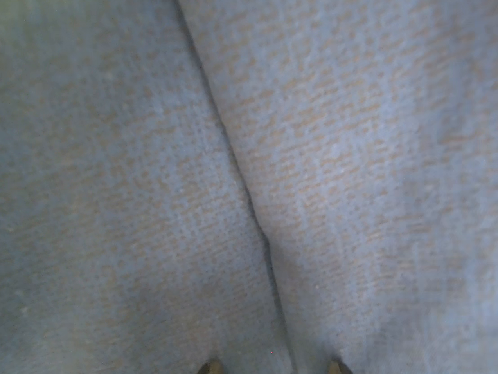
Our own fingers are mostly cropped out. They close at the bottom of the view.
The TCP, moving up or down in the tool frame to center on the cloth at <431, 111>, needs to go 8.0 cm up.
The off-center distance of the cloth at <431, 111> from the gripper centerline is 4.0 cm to the right.
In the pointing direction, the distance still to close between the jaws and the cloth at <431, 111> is 1.1 cm.
